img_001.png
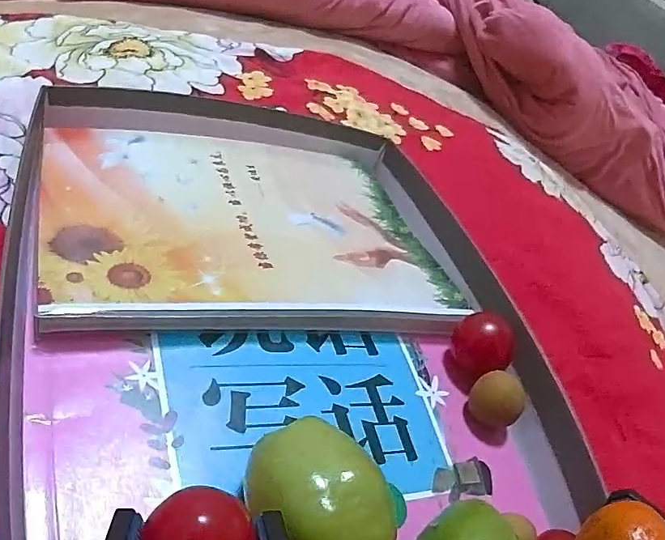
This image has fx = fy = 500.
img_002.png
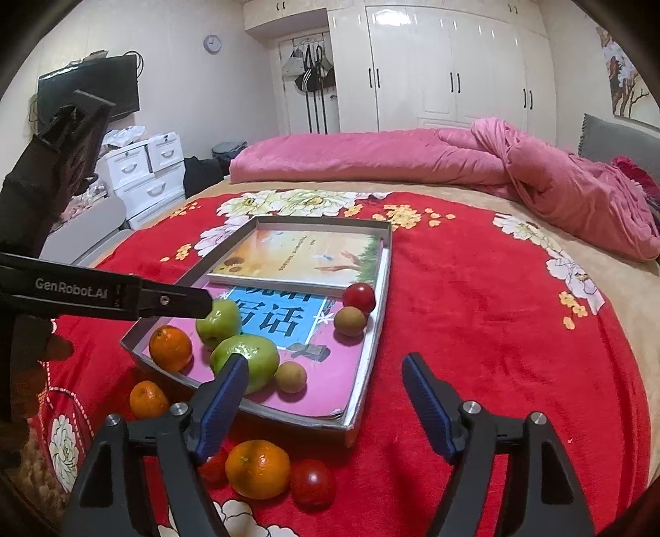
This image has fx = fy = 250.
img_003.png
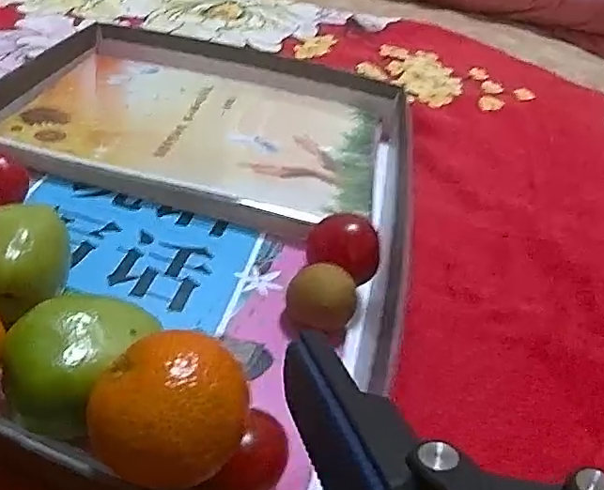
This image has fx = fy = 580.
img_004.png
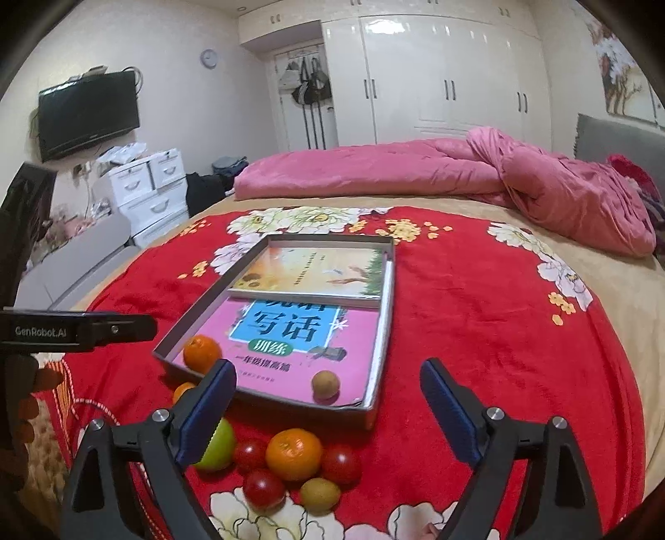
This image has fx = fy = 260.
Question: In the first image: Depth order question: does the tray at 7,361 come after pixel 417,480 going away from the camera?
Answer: No.

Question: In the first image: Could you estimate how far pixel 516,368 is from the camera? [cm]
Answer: About 24.1 cm.

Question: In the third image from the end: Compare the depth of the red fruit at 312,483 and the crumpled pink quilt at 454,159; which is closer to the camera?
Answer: The red fruit.

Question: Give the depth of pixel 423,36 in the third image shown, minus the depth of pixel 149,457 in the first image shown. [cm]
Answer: 35.6 cm.

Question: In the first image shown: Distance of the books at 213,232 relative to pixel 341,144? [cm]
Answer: About 14.4 cm.

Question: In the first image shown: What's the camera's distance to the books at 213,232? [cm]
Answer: About 22.0 cm.

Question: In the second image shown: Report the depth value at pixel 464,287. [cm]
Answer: About 25.1 cm.

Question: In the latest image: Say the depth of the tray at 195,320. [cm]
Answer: About 28.5 cm.

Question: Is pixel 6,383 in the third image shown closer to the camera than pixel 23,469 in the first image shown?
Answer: No.

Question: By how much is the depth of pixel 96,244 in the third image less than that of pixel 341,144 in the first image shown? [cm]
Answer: 9.4 cm.

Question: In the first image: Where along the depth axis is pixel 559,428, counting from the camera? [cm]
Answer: About 21.2 cm.

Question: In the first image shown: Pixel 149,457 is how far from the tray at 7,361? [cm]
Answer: About 5.4 cm.

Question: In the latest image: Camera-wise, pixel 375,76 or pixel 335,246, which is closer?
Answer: Pixel 335,246.

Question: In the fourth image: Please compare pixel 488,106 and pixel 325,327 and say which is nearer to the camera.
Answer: Pixel 325,327.

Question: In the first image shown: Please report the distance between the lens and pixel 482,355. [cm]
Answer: About 22.5 cm.

